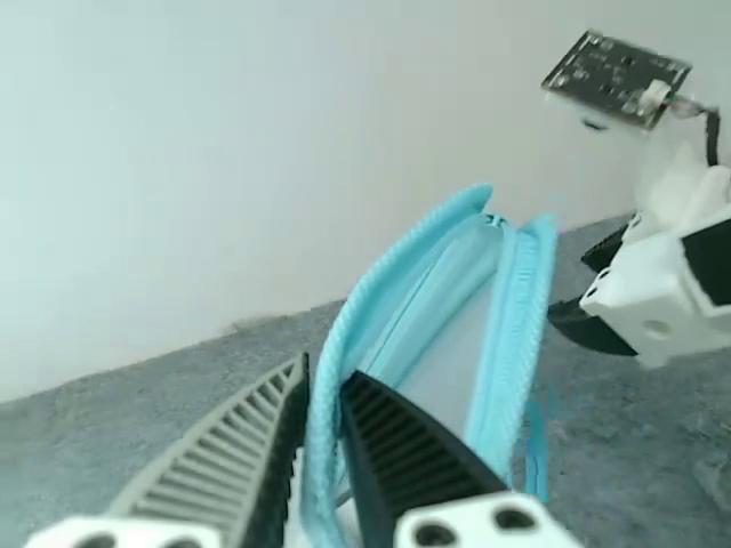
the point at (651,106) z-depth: 212mm
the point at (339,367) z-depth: 116mm
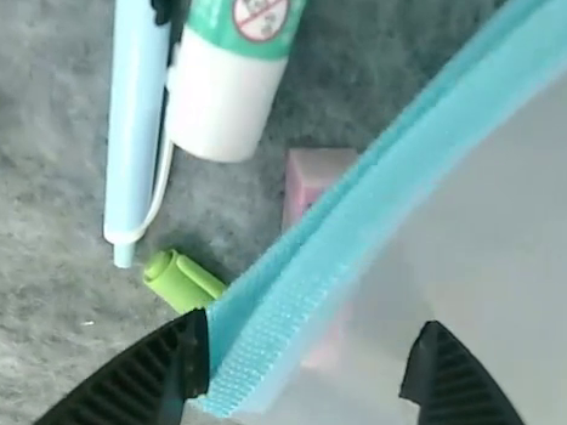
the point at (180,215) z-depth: 134mm
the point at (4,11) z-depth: 107mm
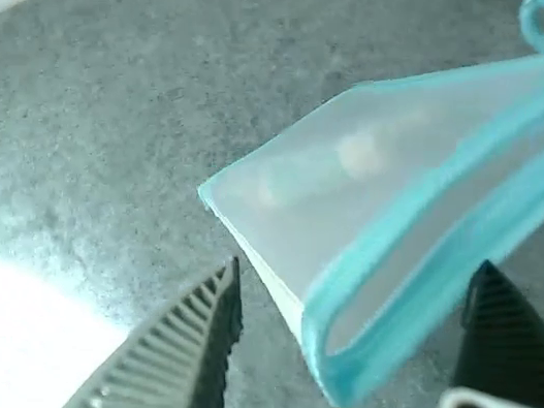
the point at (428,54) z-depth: 309mm
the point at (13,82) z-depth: 392mm
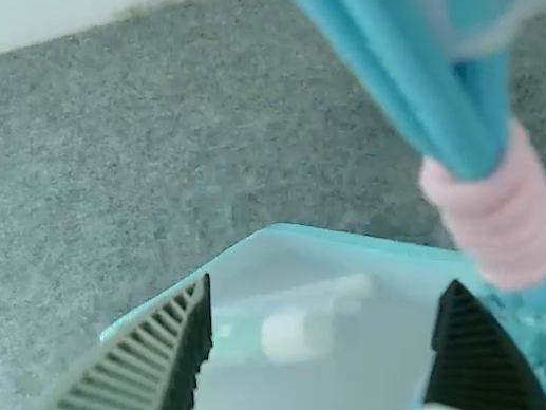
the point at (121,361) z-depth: 90mm
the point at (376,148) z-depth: 339mm
